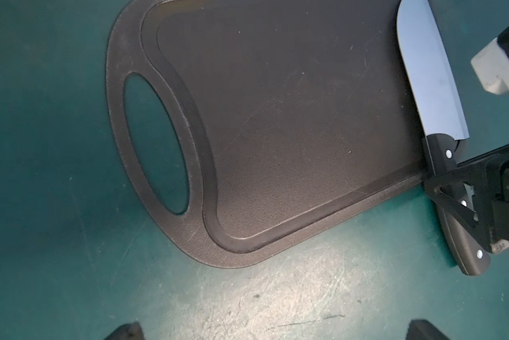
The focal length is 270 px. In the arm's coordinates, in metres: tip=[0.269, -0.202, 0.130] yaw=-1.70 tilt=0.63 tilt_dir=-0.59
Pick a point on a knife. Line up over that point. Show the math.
Knife: at (430, 70)
Spot straight below the gripper: (230, 249)
Offset right in the image ≈ 0.188 m
Offset up in the image ≈ 0.146 m
Image right, in the arm's axes = (cos(yaw), sin(yaw)) = (cos(-1.70), sin(-1.70)) = (-0.129, -0.992)
Image up, in the arm's axes = (-sin(yaw), cos(yaw)) = (0.992, -0.129)
Move = offset right · image right + offset up · image up = 0.188 · (-0.129, -0.992) + 0.146 · (0.992, -0.129) = (0.121, -0.205) m
Goal = tip + move = (0.269, -0.202) + (0.121, -0.205) = (0.390, -0.407) m
Distance to move = √(0.121² + (-0.205)²) = 0.238 m
Lined up before the move (within 0.02 m)? 0.238 ≥ 0.02, so no
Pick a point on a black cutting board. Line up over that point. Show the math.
Black cutting board: at (293, 109)
Spot straight below the gripper: (230, 249)
Offset right in the image ≈ 0.049 m
Offset up in the image ≈ 0.102 m
Image right, in the arm's axes = (cos(yaw), sin(yaw)) = (cos(-1.70), sin(-1.70)) = (-0.129, -0.992)
Image up, in the arm's axes = (-sin(yaw), cos(yaw)) = (0.992, -0.129)
Move = offset right · image right + offset up · image up = 0.049 · (-0.129, -0.992) + 0.102 · (0.992, -0.129) = (0.095, -0.062) m
Goal = tip + move = (0.269, -0.202) + (0.095, -0.062) = (0.364, -0.264) m
Distance to move = √(0.095² + (-0.062)²) = 0.113 m
Lined up before the move (within 0.02 m)? 0.113 ≥ 0.02, so no
